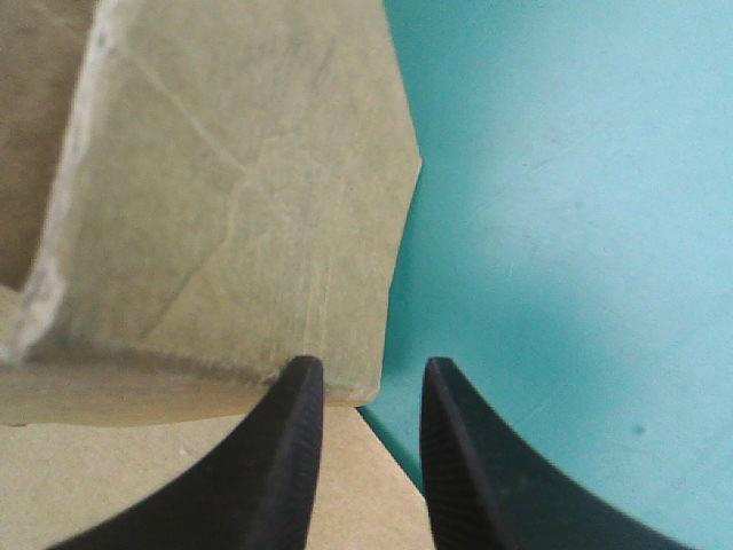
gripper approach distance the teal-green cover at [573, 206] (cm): 11.6
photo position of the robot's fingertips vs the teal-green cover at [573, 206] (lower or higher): lower
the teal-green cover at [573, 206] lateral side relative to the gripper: right
